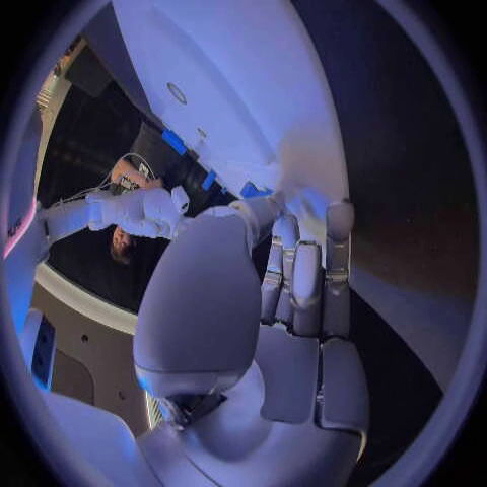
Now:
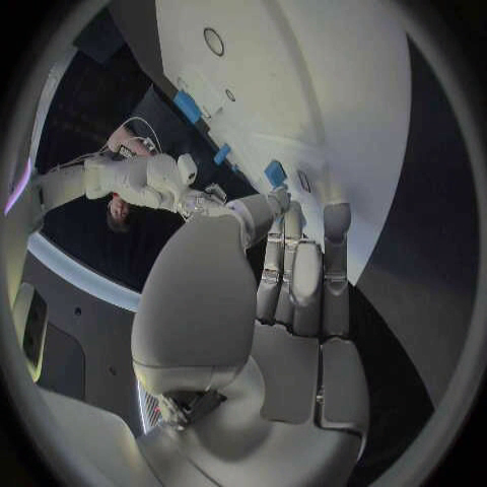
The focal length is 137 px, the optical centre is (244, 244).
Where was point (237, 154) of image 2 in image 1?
[222, 178]
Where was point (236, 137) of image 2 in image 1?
[218, 164]
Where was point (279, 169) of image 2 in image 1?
[252, 189]
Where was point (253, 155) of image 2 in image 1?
[234, 179]
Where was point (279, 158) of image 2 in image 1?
[252, 180]
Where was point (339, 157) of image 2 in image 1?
[293, 171]
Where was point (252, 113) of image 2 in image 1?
[221, 145]
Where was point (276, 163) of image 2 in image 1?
[249, 184]
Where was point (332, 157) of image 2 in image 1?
[288, 173]
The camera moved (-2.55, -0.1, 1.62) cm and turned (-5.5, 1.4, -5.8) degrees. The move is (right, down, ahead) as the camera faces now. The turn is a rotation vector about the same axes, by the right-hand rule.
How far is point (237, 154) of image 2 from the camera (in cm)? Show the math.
Same point in image 1: (222, 178)
Lens distortion: too large to triangulate
Depth ≈ 24.6 cm
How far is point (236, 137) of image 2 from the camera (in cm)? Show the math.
Same point in image 1: (218, 164)
Lens distortion: too large to triangulate
Depth ≈ 18.7 cm
